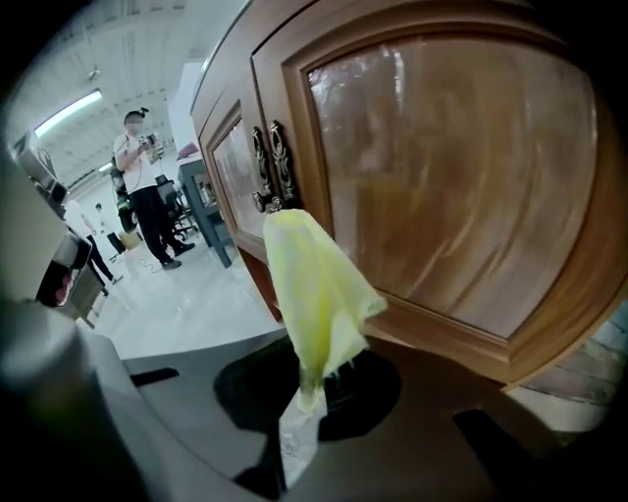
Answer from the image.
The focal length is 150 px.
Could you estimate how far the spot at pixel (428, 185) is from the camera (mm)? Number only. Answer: 65
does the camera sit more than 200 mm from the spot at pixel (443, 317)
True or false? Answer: False.
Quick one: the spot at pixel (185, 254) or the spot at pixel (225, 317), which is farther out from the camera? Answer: spot at pixel (185, 254)
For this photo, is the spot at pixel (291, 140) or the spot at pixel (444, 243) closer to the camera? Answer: spot at pixel (444, 243)
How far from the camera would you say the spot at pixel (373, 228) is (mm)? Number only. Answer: 103
